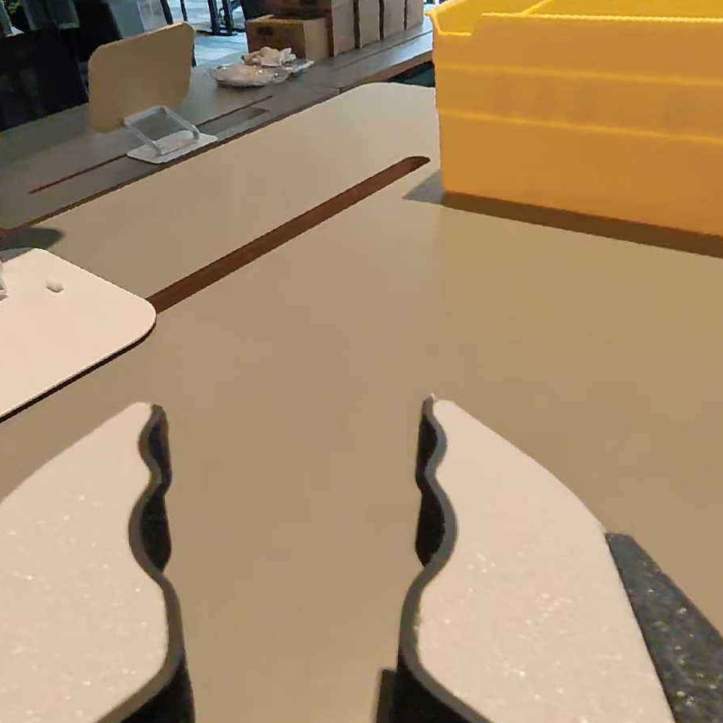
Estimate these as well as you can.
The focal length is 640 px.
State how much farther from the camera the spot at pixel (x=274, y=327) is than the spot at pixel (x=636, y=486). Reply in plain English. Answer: The gap is 99 mm.
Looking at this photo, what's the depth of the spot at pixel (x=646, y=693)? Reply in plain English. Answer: I'd estimate 69 mm.
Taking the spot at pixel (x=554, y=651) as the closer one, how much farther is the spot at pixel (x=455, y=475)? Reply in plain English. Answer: Looks like 32 mm.
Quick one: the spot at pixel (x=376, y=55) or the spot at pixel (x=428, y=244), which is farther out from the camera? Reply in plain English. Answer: It would be the spot at pixel (x=376, y=55).
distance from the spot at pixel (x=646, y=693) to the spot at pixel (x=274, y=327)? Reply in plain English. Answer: roughly 283 mm
